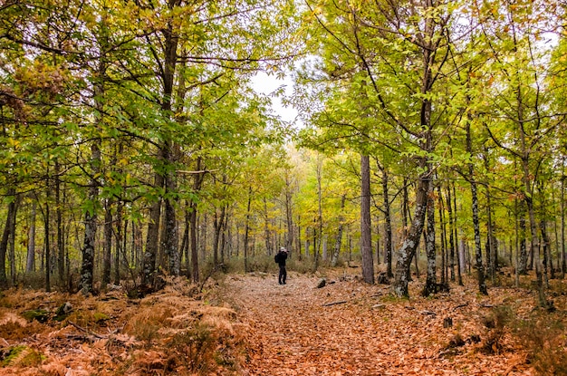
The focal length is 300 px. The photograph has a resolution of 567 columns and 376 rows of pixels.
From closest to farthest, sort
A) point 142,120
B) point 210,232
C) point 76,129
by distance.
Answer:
1. point 76,129
2. point 142,120
3. point 210,232

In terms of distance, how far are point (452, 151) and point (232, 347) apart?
760cm

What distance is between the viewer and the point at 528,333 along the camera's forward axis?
4793 mm

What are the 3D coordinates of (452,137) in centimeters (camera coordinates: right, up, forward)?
(535, 160, 960)

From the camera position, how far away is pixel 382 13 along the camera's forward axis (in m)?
8.28

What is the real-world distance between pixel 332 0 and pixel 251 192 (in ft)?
34.3

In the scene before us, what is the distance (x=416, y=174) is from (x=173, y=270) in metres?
9.87

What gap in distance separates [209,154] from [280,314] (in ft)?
18.3

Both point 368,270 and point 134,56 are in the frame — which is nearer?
point 134,56

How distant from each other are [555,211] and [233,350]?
1753 centimetres

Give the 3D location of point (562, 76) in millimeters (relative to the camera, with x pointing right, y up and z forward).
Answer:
(6486, 2594, 7066)

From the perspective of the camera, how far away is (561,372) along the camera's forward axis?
3.80 m

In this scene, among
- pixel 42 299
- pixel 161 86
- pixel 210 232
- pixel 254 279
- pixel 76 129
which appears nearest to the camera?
pixel 76 129

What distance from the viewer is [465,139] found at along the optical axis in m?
12.3

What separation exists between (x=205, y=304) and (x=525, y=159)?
7.99 m

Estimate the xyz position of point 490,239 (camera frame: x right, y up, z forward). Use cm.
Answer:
(1126, -281, 1652)

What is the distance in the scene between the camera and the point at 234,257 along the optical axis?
29031 mm

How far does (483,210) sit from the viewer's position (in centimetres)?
1636

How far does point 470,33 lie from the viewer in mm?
7973

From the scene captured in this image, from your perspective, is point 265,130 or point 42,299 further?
point 265,130

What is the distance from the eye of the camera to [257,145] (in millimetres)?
8992

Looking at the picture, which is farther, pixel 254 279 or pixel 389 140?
pixel 254 279

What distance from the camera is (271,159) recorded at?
21312 millimetres
